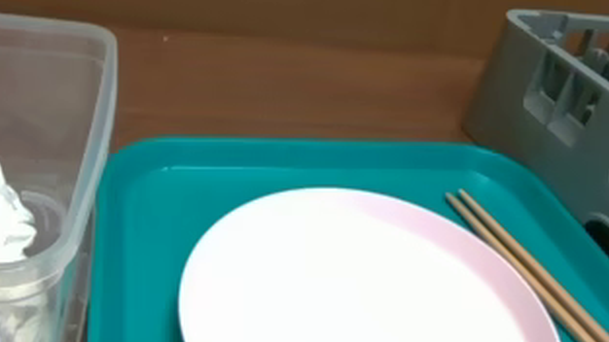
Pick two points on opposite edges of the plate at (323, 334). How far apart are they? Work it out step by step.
True size ≈ 17.9 cm
Edges: (183, 334), (555, 334)
Apparent size = 555 - 183 = 372 px
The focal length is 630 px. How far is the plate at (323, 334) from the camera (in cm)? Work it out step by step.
Distance = focal length · true size / apparent size = 630 · 17.9 / 372 = 30.3 cm
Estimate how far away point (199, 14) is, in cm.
60.2
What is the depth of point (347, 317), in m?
0.321
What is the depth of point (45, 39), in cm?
31.8
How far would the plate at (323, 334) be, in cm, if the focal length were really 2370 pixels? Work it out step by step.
Distance = focal length · true size / apparent size = 2370 · 17.9 / 372 = 114.0 cm
